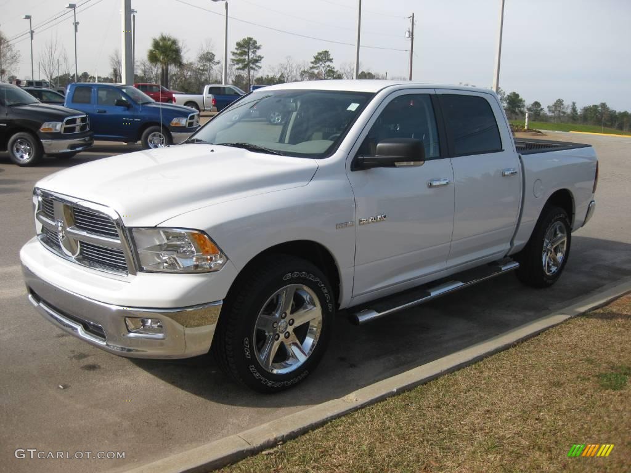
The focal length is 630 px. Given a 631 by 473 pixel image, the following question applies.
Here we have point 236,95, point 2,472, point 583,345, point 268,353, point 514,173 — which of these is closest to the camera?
point 2,472

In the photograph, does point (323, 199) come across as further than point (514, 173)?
No

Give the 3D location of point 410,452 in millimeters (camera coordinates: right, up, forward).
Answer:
(485, -1108, 3211)

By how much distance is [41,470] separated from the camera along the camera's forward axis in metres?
3.14

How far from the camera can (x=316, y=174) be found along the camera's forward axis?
4051 mm

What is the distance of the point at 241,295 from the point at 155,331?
1.71 ft

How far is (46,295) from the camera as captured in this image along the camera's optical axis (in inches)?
152

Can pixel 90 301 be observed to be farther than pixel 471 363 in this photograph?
No

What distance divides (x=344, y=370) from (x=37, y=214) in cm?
238

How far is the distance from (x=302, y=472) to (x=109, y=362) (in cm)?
194

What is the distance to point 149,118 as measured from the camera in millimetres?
15938

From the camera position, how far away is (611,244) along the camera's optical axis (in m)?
8.55

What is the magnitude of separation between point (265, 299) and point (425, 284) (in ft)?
6.34

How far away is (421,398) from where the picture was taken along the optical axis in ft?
12.3

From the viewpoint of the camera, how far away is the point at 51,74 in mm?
56719

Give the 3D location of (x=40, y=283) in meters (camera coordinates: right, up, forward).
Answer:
(-1.71, -0.29, 3.90)

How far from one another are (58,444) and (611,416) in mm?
3067

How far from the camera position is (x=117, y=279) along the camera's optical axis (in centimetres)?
354

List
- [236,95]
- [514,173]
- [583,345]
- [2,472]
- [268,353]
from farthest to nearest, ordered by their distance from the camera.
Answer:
[236,95] → [514,173] → [583,345] → [268,353] → [2,472]

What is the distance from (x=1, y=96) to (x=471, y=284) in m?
11.8

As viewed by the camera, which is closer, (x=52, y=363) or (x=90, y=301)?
(x=90, y=301)

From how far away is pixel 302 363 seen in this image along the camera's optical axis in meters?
4.04

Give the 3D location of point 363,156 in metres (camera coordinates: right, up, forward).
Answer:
(0.33, 0.55, 4.29)
